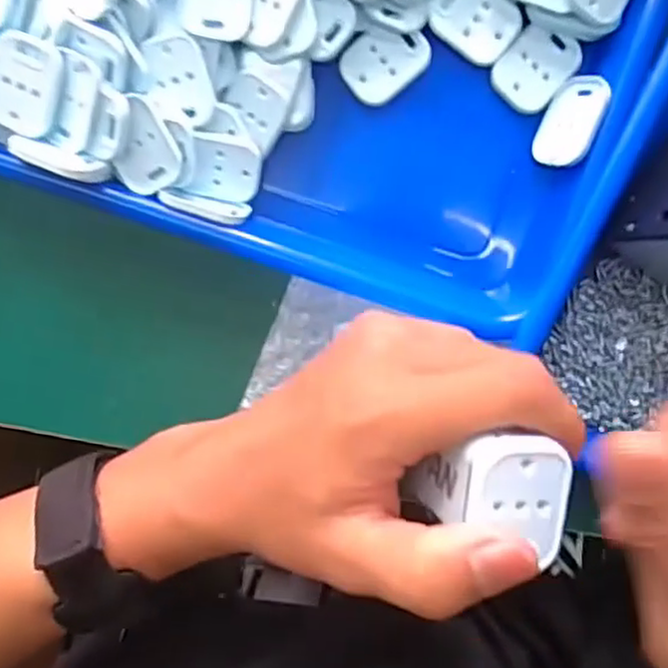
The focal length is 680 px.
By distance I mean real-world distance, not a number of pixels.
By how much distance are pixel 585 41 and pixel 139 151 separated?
20.7 centimetres

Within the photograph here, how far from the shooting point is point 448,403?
197 mm

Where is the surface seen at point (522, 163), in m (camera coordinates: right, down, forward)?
(0.089, -0.080, 0.321)

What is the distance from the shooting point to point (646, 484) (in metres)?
0.16

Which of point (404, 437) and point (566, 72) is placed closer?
point (404, 437)

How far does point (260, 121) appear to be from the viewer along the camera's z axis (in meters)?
0.31

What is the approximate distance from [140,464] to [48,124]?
0.510 feet

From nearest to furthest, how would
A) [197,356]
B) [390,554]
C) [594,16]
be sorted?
[390,554]
[594,16]
[197,356]

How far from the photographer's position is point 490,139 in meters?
0.32

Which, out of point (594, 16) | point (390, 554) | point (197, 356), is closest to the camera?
point (390, 554)

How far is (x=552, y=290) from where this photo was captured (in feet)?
1.00

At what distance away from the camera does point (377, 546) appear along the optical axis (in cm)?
19.6

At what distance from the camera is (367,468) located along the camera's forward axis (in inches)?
7.93

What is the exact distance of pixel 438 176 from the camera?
12.99 inches

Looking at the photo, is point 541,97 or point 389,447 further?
point 541,97

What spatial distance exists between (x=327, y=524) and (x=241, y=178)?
0.17 meters

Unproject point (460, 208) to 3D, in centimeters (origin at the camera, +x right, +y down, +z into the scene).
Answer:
(6.1, -6.1, 33.1)

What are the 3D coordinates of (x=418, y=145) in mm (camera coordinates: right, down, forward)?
(40, -91, 327)

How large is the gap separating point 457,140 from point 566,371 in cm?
12.3

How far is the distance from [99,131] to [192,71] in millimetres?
48

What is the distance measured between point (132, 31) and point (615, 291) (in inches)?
9.76

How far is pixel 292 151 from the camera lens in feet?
1.08
